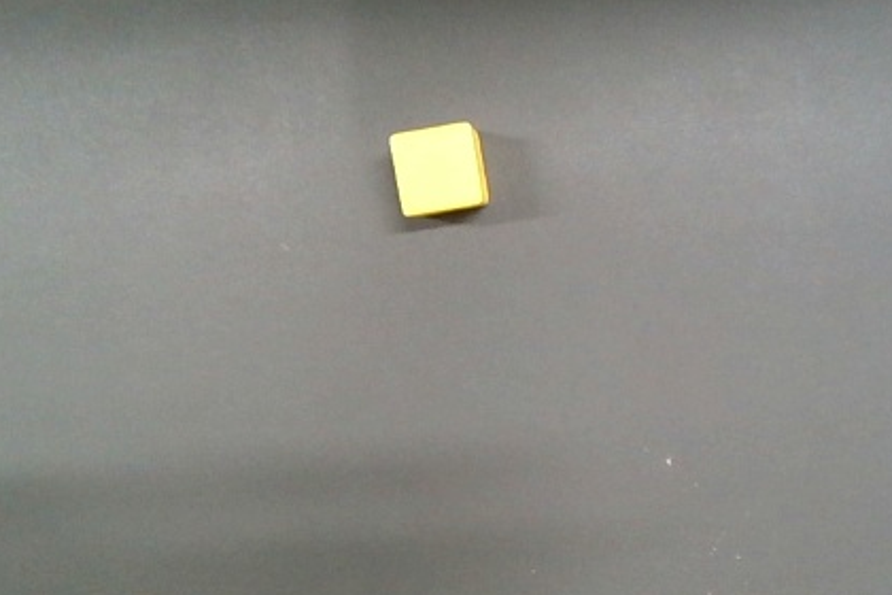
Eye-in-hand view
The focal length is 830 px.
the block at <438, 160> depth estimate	49.5 cm
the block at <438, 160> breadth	5.4 cm
